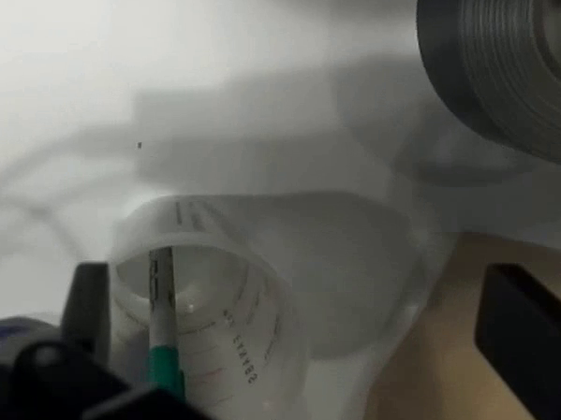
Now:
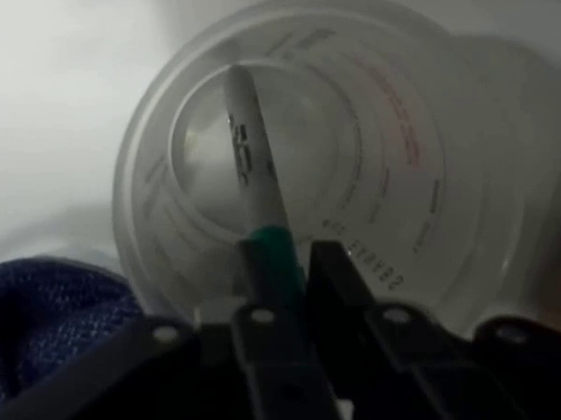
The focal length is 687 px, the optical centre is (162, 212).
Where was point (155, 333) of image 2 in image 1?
on the gripper
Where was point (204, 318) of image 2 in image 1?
on the gripper
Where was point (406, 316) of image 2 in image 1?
on the gripper
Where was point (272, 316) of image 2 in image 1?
on the gripper
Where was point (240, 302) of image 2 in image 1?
on the gripper
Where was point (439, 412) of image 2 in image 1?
on the gripper
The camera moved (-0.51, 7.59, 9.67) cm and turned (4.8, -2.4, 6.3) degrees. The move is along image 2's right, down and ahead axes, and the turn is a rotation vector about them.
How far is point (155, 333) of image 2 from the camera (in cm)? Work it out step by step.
Match in image 1: it moves with the camera, so can't triangulate
Depth by eye ≈ 12.0 cm
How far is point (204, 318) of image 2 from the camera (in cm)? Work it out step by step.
Match in image 1: it moves with the camera, so can't triangulate
Depth by eye ≈ 13.7 cm
